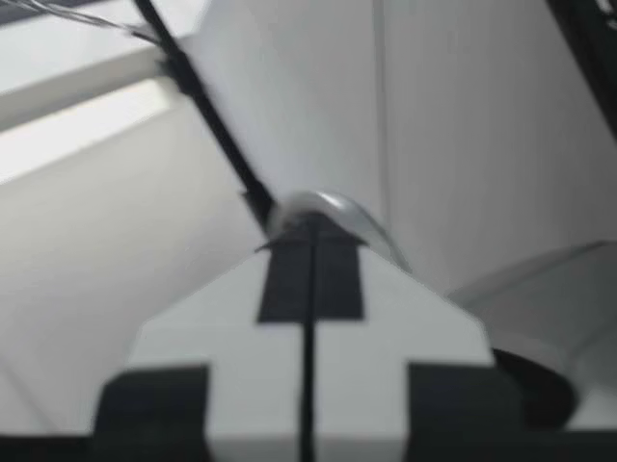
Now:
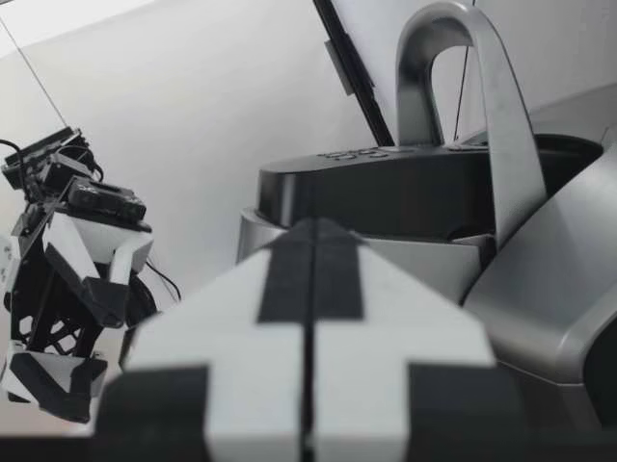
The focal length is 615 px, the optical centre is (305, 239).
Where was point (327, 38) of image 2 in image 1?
[244, 189]
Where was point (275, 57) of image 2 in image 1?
[189, 212]
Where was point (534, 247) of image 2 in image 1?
out of view
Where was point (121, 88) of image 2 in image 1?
[18, 256]
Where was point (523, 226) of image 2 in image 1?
out of view
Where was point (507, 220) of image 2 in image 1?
out of view
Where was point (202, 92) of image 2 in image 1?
[110, 255]
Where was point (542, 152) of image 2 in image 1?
hidden
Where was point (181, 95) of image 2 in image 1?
[86, 260]
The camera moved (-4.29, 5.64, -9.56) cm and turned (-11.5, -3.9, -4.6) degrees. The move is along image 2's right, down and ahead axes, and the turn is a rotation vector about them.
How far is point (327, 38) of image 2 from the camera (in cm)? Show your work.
Match in image 1: (244, 189)
Lens distortion: small
Without the rotation = (244, 189) rotated by (11.5, 3.9, 4.6) degrees = (294, 58)
Shift in x = 294 - 327 = -33 px
Pixels from centre = 294 - 305 = -11 px
Depth = (focal length * move right - pixels from centre * move ahead) / shift = (615 * (-4.29) - (-11) * (-9.56)) / (-33) = (-2638.35 - 105.16) / (-33) = -2743.51 / (-33) = 83.1 cm
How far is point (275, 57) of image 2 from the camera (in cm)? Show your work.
Match in image 1: (189, 212)
Lens distortion: small
Without the rotation = (189, 212) rotated by (11.5, 3.9, 4.6) degrees = (237, 79)
Shift in x = 237 - 275 = -38 px
Pixels from centre = 237 - 305 = -68 px
Depth = (focal length * move right - pixels from centre * move ahead) / shift = (615 * (-4.29) - (-68) * (-9.56)) / (-38) = (-2638.35 - 650.08) / (-38) = -3288.43 / (-38) = 86.5 cm
